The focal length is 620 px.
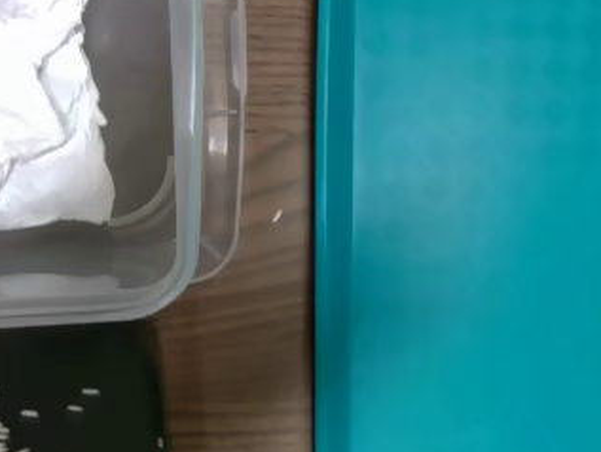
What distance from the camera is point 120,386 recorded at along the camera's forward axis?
10.95 inches

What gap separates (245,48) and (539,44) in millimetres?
128

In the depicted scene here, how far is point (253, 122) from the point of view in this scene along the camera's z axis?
27.3cm

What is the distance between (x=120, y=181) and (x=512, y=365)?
193 millimetres

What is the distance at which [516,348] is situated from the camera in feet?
0.92

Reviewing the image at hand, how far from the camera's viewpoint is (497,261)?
0.904 feet

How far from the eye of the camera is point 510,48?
0.27 meters

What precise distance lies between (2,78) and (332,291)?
15.0 cm

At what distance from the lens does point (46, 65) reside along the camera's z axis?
25.1cm

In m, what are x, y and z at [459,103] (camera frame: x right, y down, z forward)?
(0.071, -0.054, 0.270)

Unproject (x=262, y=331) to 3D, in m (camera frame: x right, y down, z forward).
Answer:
(-0.016, 0.048, 0.280)

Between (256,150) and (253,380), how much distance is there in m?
0.10

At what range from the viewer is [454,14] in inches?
10.52

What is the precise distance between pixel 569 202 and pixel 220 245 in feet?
0.52

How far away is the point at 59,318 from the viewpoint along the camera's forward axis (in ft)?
0.61

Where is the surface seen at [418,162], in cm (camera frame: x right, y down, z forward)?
(5.2, -2.8, 27.2)

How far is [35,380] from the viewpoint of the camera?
0.910 feet

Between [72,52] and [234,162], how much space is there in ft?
0.24
